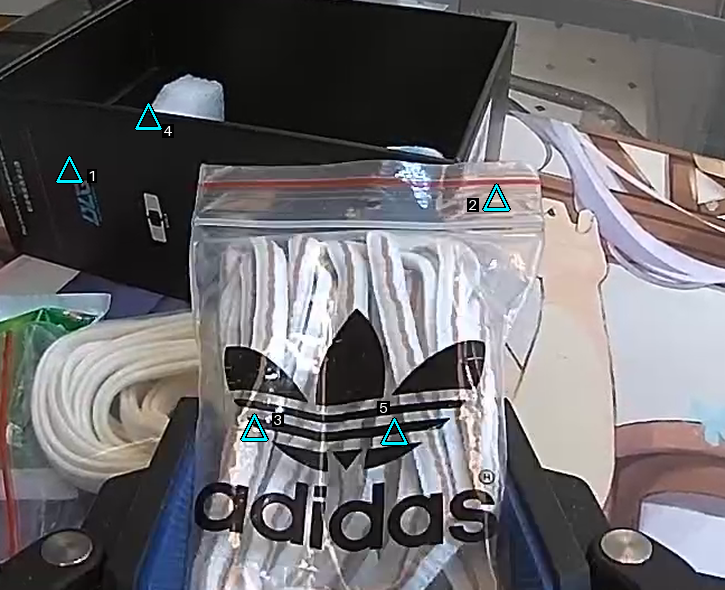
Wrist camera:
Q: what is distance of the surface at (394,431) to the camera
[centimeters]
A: 10.5
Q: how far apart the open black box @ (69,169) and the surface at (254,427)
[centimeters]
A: 14.7
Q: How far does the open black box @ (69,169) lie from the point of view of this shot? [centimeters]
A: 21.3
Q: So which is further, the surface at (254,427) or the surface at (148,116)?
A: surface at (148,116)
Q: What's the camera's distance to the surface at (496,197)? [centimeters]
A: 14.1
